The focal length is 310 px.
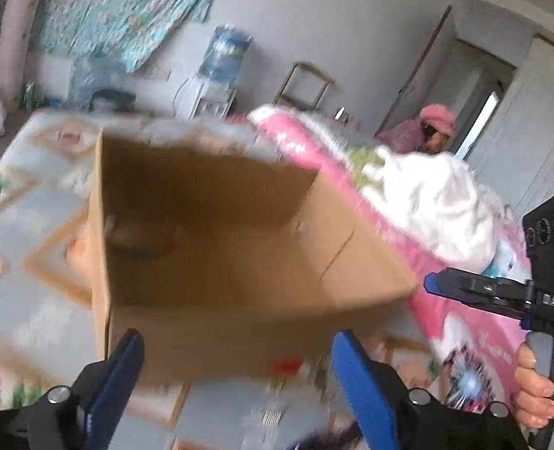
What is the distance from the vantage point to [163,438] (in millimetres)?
173

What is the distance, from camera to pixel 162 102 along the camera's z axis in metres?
1.871

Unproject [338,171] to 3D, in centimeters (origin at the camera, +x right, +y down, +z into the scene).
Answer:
(14.9, -13.0, 71.9)

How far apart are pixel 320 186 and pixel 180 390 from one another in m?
0.308

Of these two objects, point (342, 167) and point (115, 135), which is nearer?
point (115, 135)

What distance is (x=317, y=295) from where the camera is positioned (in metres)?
0.381

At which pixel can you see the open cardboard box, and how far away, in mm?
[235, 336], 179 mm

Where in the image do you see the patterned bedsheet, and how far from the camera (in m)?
(2, 272), 0.198 m

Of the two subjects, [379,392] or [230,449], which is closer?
[379,392]

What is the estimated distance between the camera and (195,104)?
1792 mm

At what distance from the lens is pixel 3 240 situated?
22.2cm

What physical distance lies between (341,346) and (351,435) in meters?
0.205

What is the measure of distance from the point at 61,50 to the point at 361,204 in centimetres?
189.5

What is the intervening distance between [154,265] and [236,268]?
97mm

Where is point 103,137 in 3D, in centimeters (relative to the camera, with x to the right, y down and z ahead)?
(-16.5, -9.1, 25.5)

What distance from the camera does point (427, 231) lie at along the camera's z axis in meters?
0.642

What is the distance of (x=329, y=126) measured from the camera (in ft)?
2.988

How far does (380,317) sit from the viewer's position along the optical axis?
276mm
